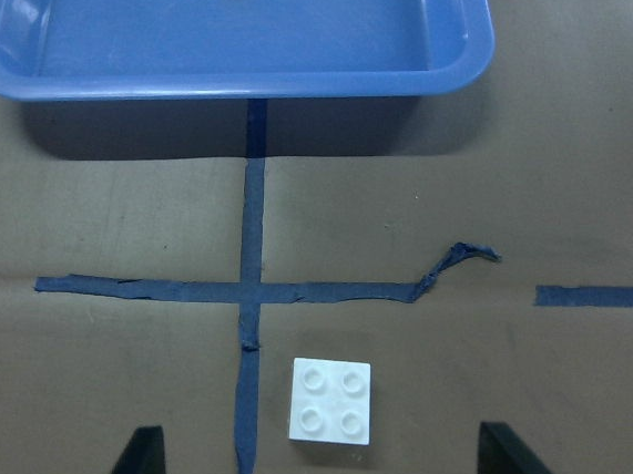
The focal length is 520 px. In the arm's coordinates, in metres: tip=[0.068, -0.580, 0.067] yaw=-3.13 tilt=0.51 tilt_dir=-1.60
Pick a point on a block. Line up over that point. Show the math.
Block: pixel (330, 389)
Spot straight below the gripper: (309, 443)
Gap right in the image ~ 0.010 m
Gap up in the image ~ 0.021 m
Image right, in the arm's axes = (cos(yaw), sin(yaw)) = (cos(-3.13), sin(-3.13)) = (-1.000, -0.012)
Image up, in the arm's axes = (-sin(yaw), cos(yaw)) = (0.012, -1.000)
Move = gap right * image right + gap up * image up = 0.010 * (-1.000, -0.012) + 0.021 * (0.012, -1.000) = (-0.010, -0.021) m
New position = tip + move = (0.068, -0.580) + (-0.010, -0.021) = (0.058, -0.601) m
Length of the move = sqrt((-0.010)**2 + (-0.021)**2) = 0.023 m
Lined up to begin with (within 0.02 m)? 0.023 >= 0.02, so no
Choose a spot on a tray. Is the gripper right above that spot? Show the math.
Tray: pixel (46, 41)
Spot straight below the gripper: (309, 443)
Gap right in the image ~ -0.140 m
Gap up in the image ~ 0.219 m
Image right, in the arm's axes = (cos(yaw), sin(yaw)) = (cos(-3.13), sin(-3.13)) = (-1.000, -0.012)
Image up, in the arm's axes = (-sin(yaw), cos(yaw)) = (0.012, -1.000)
Move = gap right * image right + gap up * image up = -0.140 * (-1.000, -0.012) + 0.219 * (0.012, -1.000) = (0.143, -0.217) m
New position = tip + move = (0.068, -0.580) + (0.143, -0.217) = (0.211, -0.797) m
Length of the move = sqrt(0.143**2 + (-0.217)**2) = 0.260 m
Lined up (within 0.02 m)? 0.260 >= 0.02, so no
